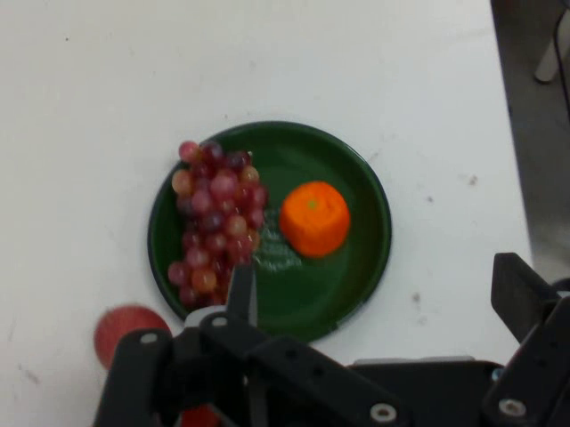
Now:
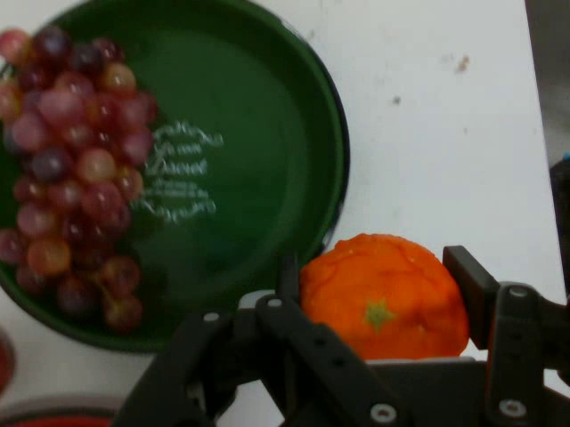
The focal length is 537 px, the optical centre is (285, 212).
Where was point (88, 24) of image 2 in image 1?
[233, 143]
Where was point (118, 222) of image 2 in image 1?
[244, 263]
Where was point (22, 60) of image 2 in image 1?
[193, 160]
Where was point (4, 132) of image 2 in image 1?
[177, 203]
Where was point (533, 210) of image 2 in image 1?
hidden
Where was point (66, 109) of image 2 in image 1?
[227, 189]
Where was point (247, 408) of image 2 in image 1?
hidden
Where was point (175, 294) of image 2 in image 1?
[273, 317]
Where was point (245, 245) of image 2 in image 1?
[321, 287]
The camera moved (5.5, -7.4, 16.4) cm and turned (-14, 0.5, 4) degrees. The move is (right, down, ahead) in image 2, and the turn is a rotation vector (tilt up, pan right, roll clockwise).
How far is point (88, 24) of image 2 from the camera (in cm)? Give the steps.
Same point in image 1: (233, 143)
Lens distortion: small
Without the rotation = (233, 143) rotated by (14, -0.5, -4) degrees = (215, 7)
Disparity in x = 215 − 88 = 127 px
Pixels from centre = 215 − 285 = -70 px
Depth = (focal length × move right − pixels from centre × move ahead) / disparity = (537 × 5.5 − (-70) × 16.4) / 127 = (2953.5 − (-1148)) / 127 = 4101.5 / 127 = 32.3 cm
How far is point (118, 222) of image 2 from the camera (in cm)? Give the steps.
Same point in image 1: (244, 263)
Lens distortion: small
Without the rotation = (244, 263) rotated by (14, -0.5, -4) degrees = (238, 134)
Disparity in x = 238 − 118 = 120 px
Pixels from centre = 238 − 285 = -47 px
Depth = (focal length × move right − pixels from centre × move ahead) / disparity = (537 × 5.5 − (-47) × 16.4) / 120 = (2953.5 − (-770.8)) / 120 = 3724.3 / 120 = 31.0 cm
